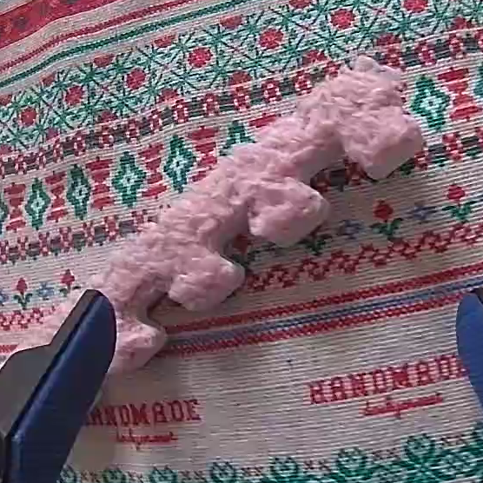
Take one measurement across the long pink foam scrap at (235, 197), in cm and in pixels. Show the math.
Real size ≈ 2.5 cm
Edge pixels: (212, 166), (272, 244)
Apparent size = √((272 − 212)² + (244 − 166)²) = 98 px
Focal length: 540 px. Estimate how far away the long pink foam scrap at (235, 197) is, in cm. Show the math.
Distance = focal length × real size / apparent size = 540 × 2.5 / 98 = 13.8 cm
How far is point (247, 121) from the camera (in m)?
0.145
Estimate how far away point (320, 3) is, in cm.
15.1
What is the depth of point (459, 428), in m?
0.113
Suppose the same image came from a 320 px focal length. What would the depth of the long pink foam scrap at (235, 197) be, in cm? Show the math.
Distance = focal length × real size / apparent size = 320 × 2.5 / 98 = 8.2 cm
